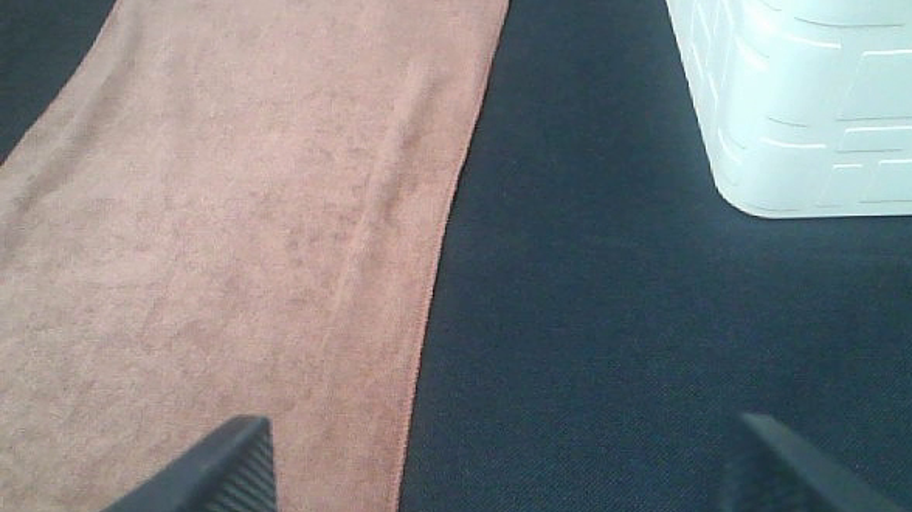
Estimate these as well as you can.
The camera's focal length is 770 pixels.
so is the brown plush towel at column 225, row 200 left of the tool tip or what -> yes
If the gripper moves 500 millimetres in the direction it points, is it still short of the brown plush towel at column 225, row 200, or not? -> no
